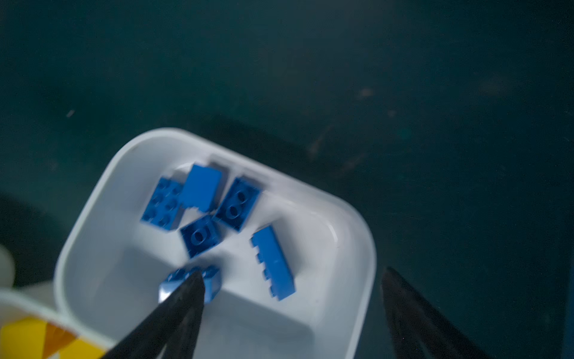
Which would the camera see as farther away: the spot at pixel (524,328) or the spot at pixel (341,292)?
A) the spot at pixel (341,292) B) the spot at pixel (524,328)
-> B
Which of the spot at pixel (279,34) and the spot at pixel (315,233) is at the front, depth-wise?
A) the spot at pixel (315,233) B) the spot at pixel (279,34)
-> A
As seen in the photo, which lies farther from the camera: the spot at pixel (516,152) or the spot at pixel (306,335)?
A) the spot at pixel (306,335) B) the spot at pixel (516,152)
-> B
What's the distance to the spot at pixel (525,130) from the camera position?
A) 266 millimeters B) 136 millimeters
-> A
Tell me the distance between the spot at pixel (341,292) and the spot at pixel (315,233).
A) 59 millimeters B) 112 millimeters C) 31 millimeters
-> A
